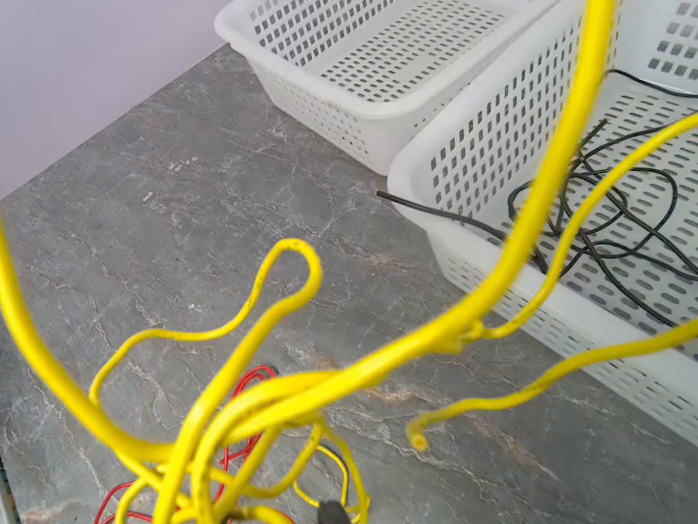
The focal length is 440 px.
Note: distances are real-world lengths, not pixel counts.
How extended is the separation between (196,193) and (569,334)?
359mm

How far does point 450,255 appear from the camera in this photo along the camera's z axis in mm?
313

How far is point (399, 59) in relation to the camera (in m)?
0.53

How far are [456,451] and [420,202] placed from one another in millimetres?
153

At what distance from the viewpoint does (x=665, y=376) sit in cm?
21.1

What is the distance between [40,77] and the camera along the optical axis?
512mm

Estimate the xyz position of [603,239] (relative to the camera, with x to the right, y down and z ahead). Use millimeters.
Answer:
(186, -14, 370)

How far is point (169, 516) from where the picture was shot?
3.13 inches

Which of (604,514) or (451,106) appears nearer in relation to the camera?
(604,514)

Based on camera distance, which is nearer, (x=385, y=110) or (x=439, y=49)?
(x=385, y=110)

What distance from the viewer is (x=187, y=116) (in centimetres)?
53.3

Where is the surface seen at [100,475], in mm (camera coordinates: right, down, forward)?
(-189, 152, 297)

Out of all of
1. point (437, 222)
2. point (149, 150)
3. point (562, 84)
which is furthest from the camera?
point (149, 150)

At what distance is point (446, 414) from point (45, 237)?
44.6 centimetres

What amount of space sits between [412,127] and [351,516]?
0.27 metres

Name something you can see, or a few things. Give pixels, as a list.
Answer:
- yellow cable (602, 6)

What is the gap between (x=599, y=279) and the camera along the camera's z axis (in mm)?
351

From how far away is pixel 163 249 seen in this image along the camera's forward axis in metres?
0.41
